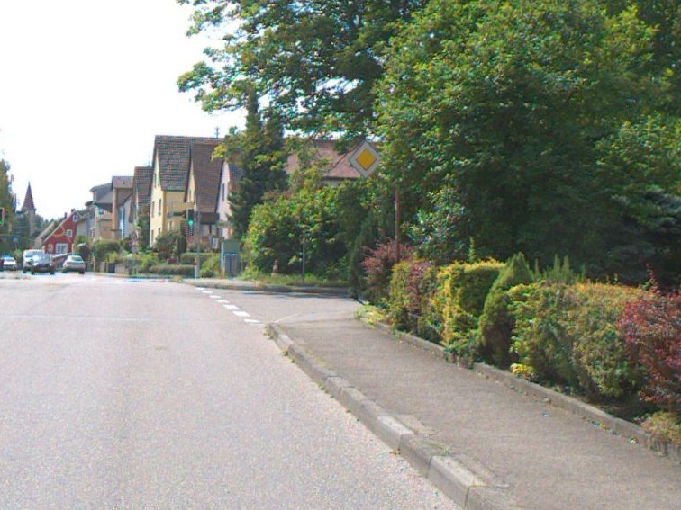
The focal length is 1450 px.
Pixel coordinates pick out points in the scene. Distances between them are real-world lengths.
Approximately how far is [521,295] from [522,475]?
4770 millimetres

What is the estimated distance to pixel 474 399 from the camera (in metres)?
12.0

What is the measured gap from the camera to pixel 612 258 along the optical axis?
1755cm

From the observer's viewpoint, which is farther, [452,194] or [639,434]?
[452,194]

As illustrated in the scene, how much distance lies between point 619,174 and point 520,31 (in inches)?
81.4

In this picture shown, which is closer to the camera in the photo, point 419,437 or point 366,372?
point 419,437

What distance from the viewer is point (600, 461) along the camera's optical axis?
9.00m

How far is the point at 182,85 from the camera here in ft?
143

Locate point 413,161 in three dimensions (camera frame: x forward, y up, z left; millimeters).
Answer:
(19095, 1165, -939)

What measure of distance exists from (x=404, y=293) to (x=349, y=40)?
931 inches

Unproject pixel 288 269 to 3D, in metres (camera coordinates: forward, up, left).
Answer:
(52.27, -0.50, 1.86)

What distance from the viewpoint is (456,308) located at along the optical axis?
50.7 ft

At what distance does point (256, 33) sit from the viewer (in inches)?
1759

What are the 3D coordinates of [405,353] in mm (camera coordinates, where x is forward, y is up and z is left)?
(16431, -1041, -715)

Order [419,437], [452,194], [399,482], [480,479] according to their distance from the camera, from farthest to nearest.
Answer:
[452,194]
[419,437]
[399,482]
[480,479]

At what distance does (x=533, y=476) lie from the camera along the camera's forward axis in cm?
851

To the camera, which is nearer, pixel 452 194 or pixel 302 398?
pixel 302 398

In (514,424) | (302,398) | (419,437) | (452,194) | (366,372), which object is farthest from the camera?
(452,194)

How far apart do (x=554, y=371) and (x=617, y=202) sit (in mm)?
6441

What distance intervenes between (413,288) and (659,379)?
28.0 feet

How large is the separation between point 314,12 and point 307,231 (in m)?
10.2

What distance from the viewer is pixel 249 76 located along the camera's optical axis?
46.5 m

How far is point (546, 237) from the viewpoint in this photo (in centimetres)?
1742
